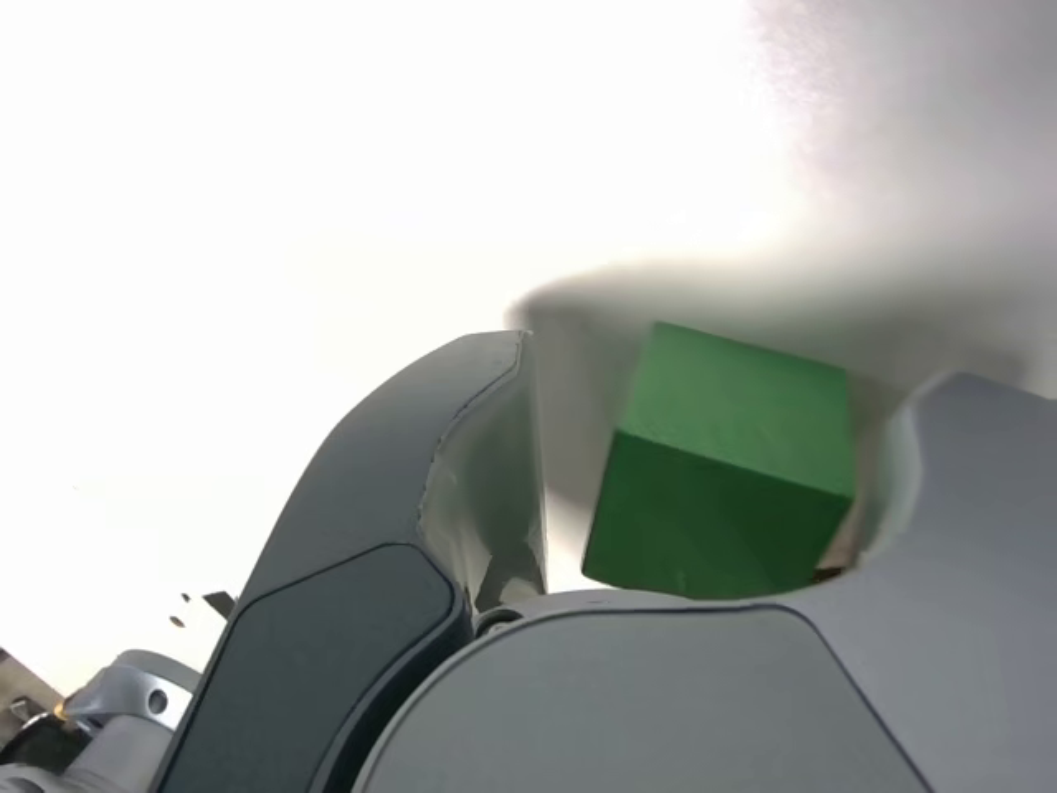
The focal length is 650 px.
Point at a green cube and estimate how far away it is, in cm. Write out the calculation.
Pixel: (727, 471)
Edges: (609, 447), (850, 503)
Apparent size = √((850 − 609)² + (503 − 447)²) = 247 px
Physical size ≈ 3.8 cm
Depth = focal length × physical size ÷ apparent size = 650 × 3.8 ÷ 247 = 10.0 cm
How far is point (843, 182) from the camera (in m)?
0.112
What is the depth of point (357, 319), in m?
0.167
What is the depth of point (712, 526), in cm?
10.9
